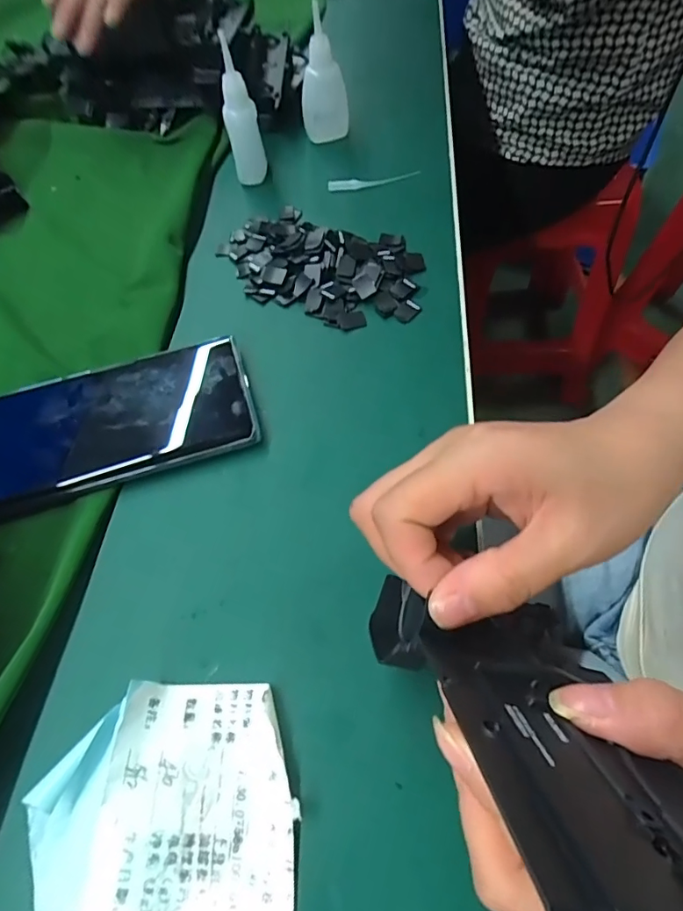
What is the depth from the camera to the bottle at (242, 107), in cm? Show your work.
Opposite edges: (222, 29), (255, 186)
Physical size parallel to the image plane ≈ 11.2 cm
Apparent size = sqrt((255 - 222)^2 + (186 - 29)^2) = 160 px
Focal length ≈ 500 px
Distance = focal length * physical size / apparent size = 500 * 11.2 / 160 = 35.0 cm
